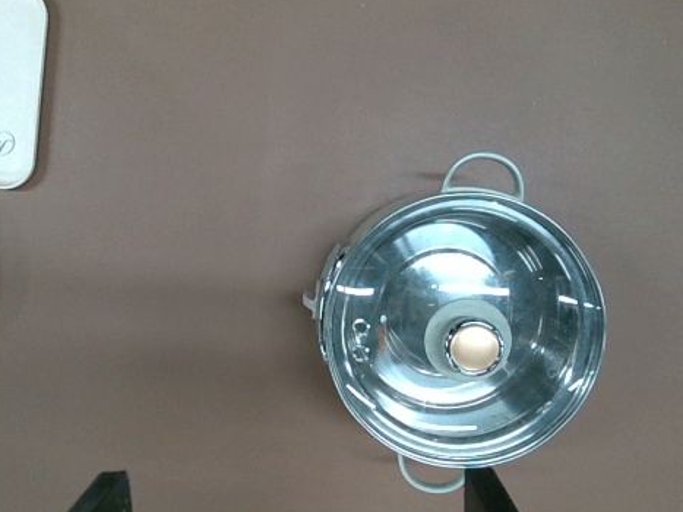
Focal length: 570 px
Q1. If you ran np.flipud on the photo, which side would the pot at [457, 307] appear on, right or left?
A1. Right.

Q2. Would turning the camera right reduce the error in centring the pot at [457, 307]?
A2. Yes.

